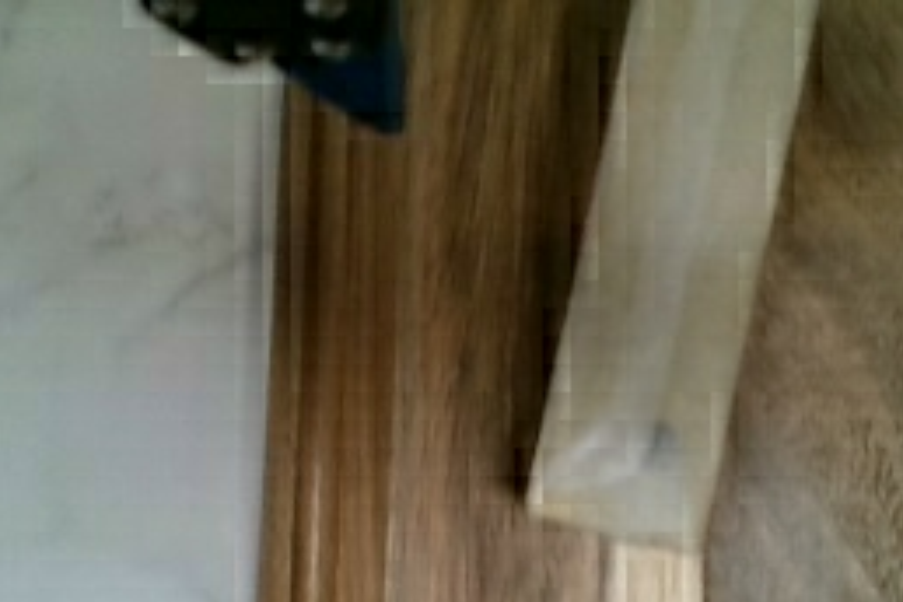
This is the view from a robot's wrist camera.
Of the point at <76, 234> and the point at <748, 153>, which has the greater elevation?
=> point at <748, 153>
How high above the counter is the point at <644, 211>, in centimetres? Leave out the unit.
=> 4.9
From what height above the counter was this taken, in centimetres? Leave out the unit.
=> 23.1
